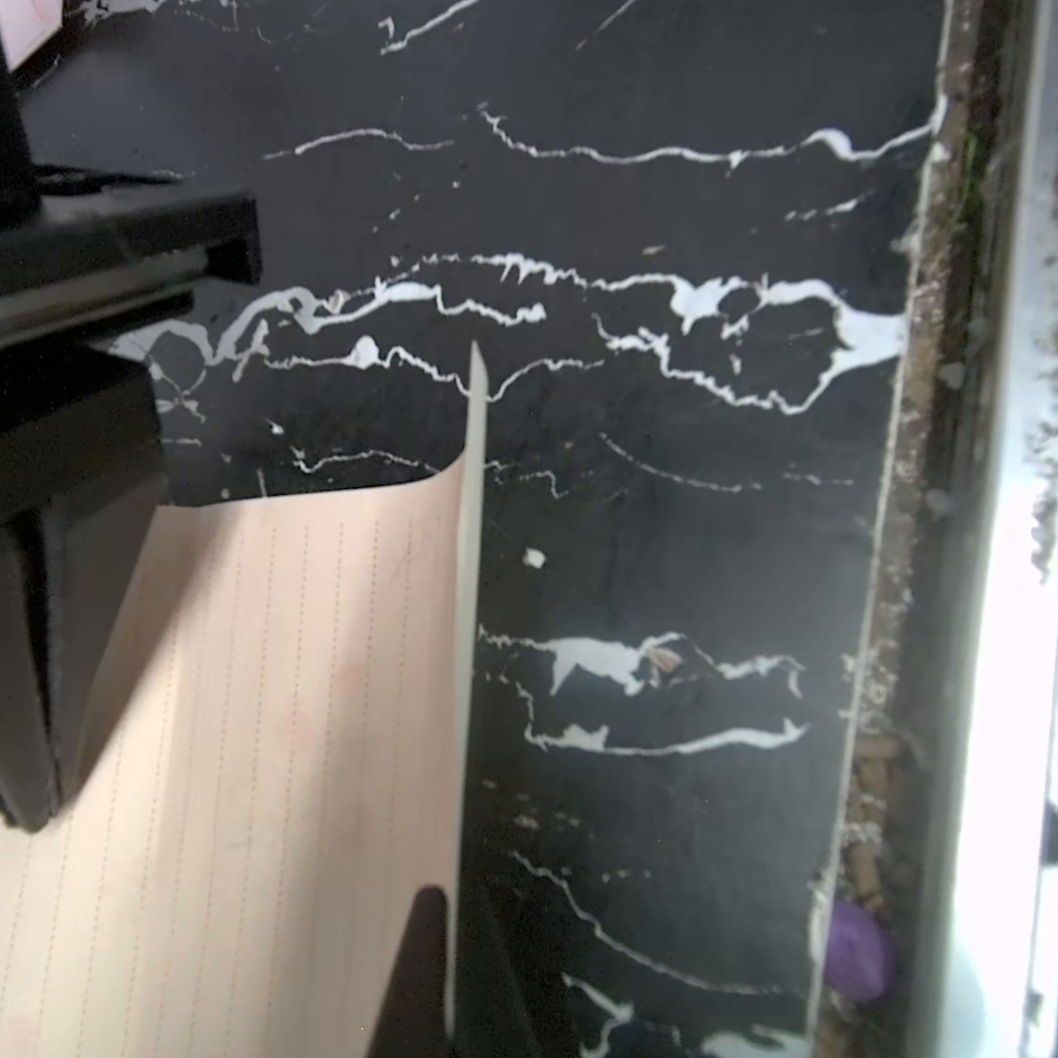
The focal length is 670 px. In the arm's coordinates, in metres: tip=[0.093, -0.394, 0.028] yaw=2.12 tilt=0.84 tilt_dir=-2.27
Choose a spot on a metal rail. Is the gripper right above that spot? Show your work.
Metal rail: at (1023, 581)
Going straight down, the gripper lands at: (494, 902)
Error right in the image ≈ 0.082 m
Error up in the image ≈ 0.044 m
Image right, in the arm's axes = (cos(yaw), sin(yaw)) = (cos(2.12), sin(2.12)) = (-0.522, 0.853)
Image up, in the arm's axes = (-sin(yaw), cos(yaw)) = (-0.853, -0.522)
Move = error right × image right + error up × image up = 0.082 × (-0.522, 0.853) + 0.044 × (-0.853, -0.522) = (-0.080, 0.047) m
Goal = tip + move = (0.093, -0.394) + (-0.080, 0.047) = (0.013, -0.347) m
Length of the move = √((-0.080)² + 0.047²) = 0.093 m
Lined up (within 0.02 m)? 0.093 ≥ 0.02, so no
